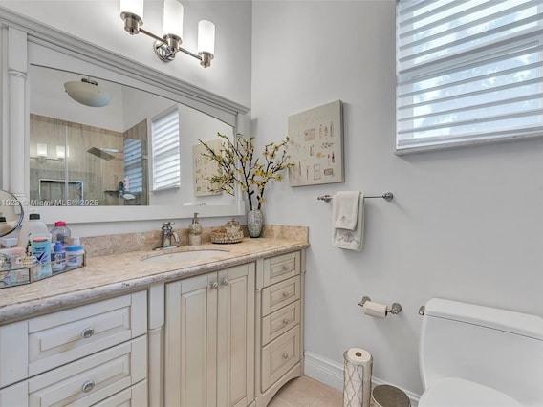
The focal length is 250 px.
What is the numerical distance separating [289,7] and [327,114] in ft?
3.09

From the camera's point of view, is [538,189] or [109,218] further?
[109,218]

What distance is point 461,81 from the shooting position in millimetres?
1174

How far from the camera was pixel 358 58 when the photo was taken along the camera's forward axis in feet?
5.01

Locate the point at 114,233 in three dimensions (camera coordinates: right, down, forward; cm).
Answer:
(-81, 15, 135)

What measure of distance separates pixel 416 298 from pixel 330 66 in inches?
58.7

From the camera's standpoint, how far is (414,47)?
4.36 feet

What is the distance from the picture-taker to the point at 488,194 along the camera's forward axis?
111cm

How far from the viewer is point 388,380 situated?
1.40 metres

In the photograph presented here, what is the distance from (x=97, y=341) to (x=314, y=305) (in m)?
1.24

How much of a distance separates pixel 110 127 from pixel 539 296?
2.11 m

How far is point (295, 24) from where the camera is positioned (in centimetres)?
184

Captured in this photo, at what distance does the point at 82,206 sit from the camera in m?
1.24

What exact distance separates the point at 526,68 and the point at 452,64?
0.28 m

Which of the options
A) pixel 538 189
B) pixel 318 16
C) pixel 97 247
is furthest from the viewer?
pixel 318 16

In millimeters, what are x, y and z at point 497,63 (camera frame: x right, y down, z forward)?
(1008, -624, 1090)

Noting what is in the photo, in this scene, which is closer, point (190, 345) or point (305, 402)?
point (190, 345)

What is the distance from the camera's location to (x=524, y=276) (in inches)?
40.8

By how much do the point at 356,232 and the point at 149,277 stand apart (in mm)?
1056

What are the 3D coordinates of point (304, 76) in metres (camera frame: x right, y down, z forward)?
(0.23, -0.89, 1.78)

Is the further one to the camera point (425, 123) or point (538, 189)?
point (425, 123)

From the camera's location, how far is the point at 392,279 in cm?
139

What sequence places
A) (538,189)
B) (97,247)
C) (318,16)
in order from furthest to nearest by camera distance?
(318,16), (97,247), (538,189)
